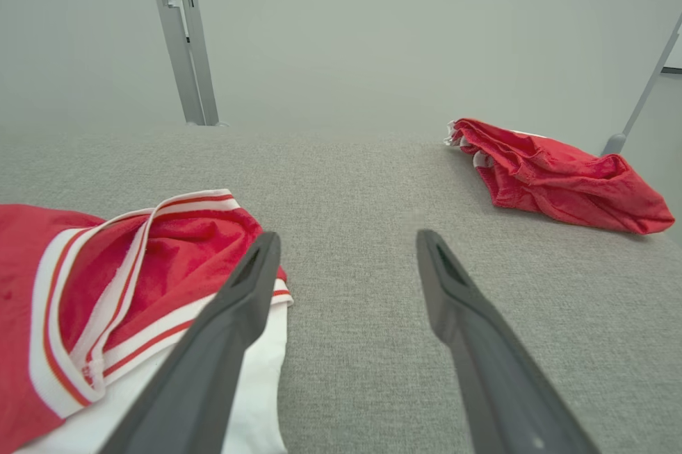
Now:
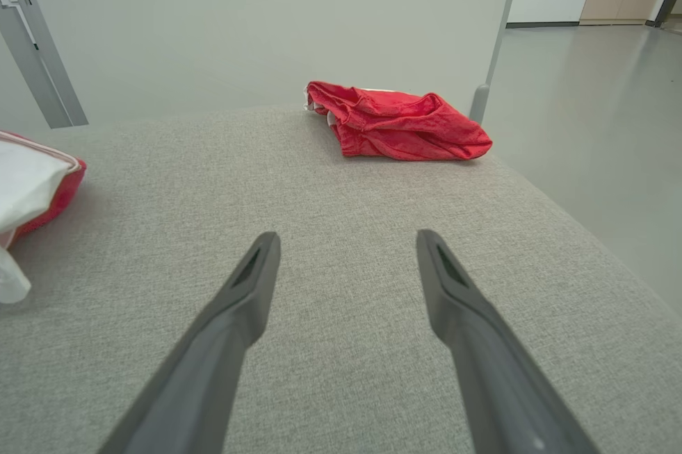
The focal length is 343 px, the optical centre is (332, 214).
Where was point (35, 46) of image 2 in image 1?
[187, 41]
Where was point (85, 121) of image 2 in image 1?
[216, 120]
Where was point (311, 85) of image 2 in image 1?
[464, 122]
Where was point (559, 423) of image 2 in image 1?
on the gripper
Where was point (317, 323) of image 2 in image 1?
hidden
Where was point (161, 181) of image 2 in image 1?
[308, 202]
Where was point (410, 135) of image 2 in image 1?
[580, 197]
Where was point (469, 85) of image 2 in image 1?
[605, 134]
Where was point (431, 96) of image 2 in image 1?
[613, 157]
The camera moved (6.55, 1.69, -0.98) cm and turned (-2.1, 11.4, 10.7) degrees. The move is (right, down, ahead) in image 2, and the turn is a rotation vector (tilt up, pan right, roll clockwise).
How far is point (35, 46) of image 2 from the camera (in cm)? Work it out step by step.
Same point in image 1: (187, 41)
Lens distortion: too large to triangulate
Estimated depth ~ 59.7 cm
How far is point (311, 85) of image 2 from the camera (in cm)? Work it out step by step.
Same point in image 1: (464, 122)
Lens distortion: small
Without the rotation = (464, 122) rotated by (2.1, -11.4, -10.7) degrees = (372, 97)
Disparity in x = 372 - 311 = 61 px
Pixels from centre = 372 - 332 = 40 px
Depth = (focal length * move right - pixels from centre * move ahead) / disparity = (343 * 6.55 - 40 * (-0.98)) / 61 = (2246.65 - (-39.2)) / 61 = 2285.85 / 61 = 37.5 cm
